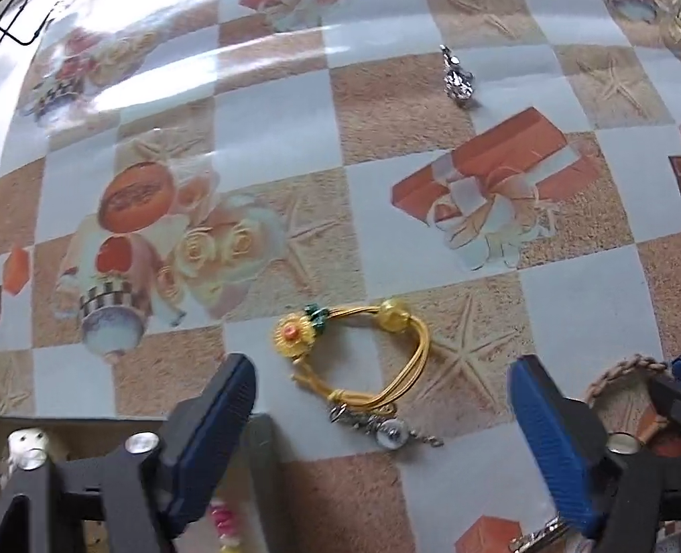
estimated depth of point (515,149):
18.3 centimeters
point (307,66) camera distance:
20.9 centimeters
depth reading for point (65,259):
20.5 centimeters
camera-to-point (171,119) distance:
21.4 centimeters
front-most of point (114,17), point (459,234):
Point (459,234)
